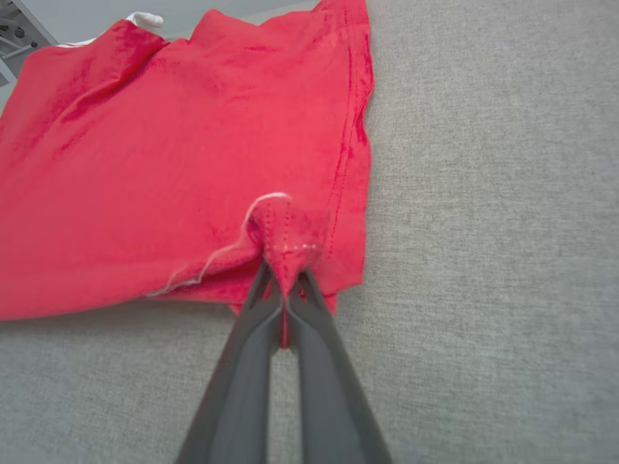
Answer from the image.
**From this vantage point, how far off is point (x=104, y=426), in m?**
0.152 metres

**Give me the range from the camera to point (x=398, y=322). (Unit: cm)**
14.3 centimetres

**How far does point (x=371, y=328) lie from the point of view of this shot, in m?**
0.144 metres

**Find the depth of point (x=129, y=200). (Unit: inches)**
8.0 inches

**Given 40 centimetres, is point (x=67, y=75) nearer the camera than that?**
yes

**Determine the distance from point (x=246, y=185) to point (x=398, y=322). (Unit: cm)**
10.9 centimetres

